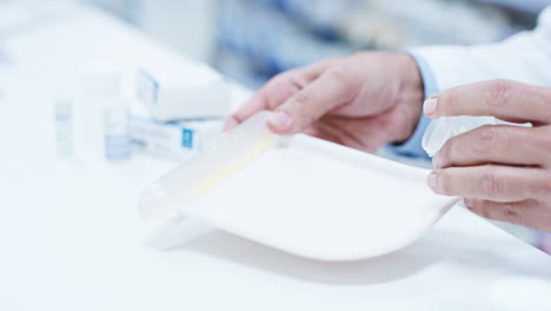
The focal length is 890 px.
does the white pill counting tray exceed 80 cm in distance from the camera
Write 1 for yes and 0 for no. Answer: 0
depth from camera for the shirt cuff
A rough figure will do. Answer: 72 cm.
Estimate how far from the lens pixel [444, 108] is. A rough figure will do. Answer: 53 cm.
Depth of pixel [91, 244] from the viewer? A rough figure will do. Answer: 55 cm.
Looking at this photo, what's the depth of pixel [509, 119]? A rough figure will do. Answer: 53 cm.
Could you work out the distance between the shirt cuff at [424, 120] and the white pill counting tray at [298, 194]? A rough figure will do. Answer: 19 cm.
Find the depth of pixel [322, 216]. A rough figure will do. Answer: 55 cm.
